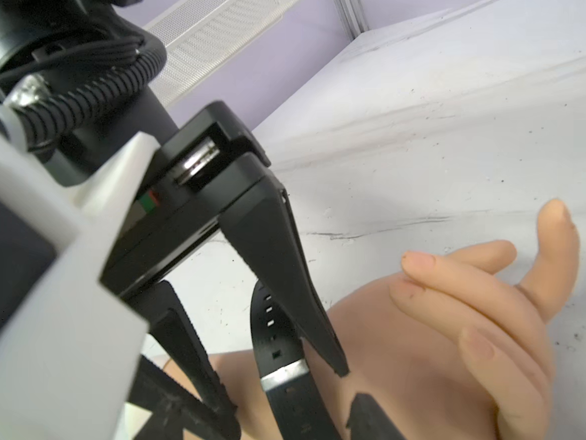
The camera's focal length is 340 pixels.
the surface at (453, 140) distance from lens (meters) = 0.322
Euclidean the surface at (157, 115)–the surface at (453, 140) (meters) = 0.280
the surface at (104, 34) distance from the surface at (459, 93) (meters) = 0.356
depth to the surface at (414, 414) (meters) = 0.136
